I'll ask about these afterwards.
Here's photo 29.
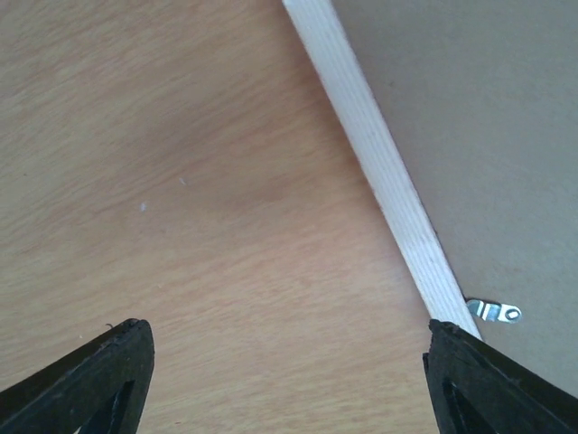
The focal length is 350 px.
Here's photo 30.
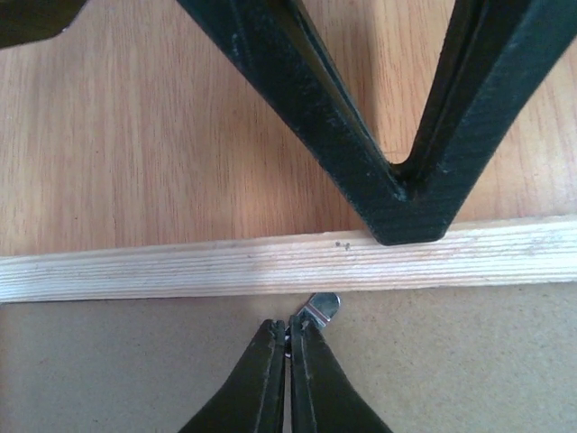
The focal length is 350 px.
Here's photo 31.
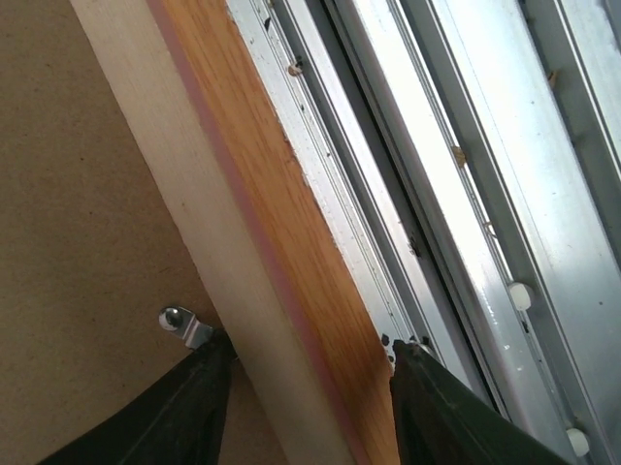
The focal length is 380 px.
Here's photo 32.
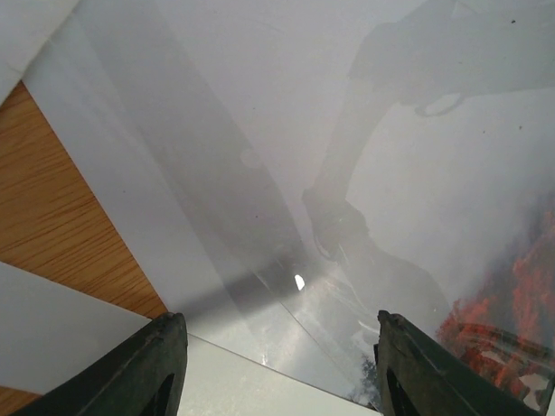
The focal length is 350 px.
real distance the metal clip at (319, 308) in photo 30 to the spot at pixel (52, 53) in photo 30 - 6.1 in.
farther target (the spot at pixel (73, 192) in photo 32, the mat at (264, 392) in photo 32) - The mat at (264, 392) in photo 32.
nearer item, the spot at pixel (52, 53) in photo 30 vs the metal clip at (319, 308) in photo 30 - The metal clip at (319, 308) in photo 30.
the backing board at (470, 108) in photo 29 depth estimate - 5.6 in.
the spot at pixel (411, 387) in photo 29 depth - 7.0 in.
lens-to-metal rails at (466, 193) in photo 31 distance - 4.1 in.
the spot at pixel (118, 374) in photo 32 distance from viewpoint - 2.5 in.
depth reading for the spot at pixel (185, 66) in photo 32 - 3.6 in.
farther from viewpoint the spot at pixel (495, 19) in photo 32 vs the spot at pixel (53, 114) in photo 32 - The spot at pixel (495, 19) in photo 32.
